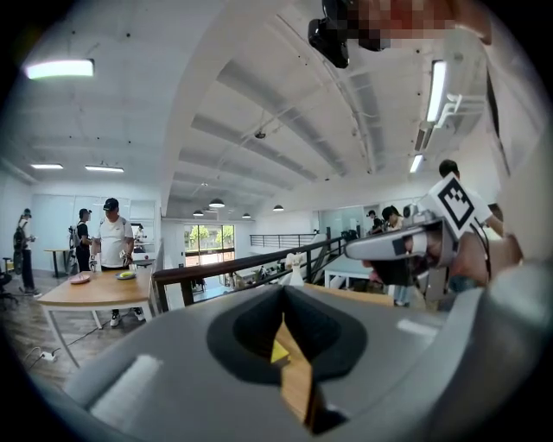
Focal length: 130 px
> The spot at pixel (291, 238) vs the spot at pixel (238, 102), which is nearer the lens?
Options: the spot at pixel (291, 238) | the spot at pixel (238, 102)
the spot at pixel (238, 102)
> Give the range difference of the spot at pixel (247, 224) relative to the spot at pixel (267, 148).
Options: 5.9 ft | 12.8 ft
12.8 ft
> How far apart, point to point, are the spot at pixel (181, 281) and the spot at pixel (247, 224)?
Options: 23.9 ft | 50.9 ft | 11.2 ft
23.9 ft
> The spot at pixel (181, 281) and the spot at pixel (217, 176): which one is nearer to the camera?
Options: the spot at pixel (181, 281) | the spot at pixel (217, 176)
the spot at pixel (181, 281)
> How far does the spot at pixel (174, 183) sit from the spot at pixel (217, 176)?
Options: 9.3 ft | 3.3 ft | 4.7 ft | 6.6 ft
6.6 ft
